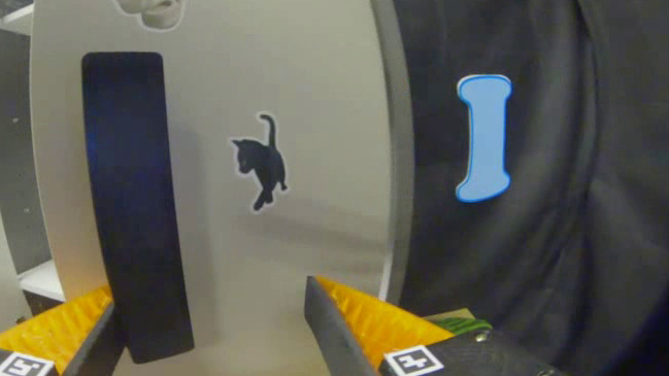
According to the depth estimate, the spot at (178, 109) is 0.13 meters from the camera.
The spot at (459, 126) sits 0.65 meters from the camera.
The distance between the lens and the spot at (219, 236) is 0.15 meters.
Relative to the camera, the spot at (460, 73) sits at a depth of 0.62 meters.
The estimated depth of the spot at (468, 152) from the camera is 0.66 meters.
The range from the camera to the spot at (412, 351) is 0.09 meters.
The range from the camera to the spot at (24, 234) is 0.31 meters.
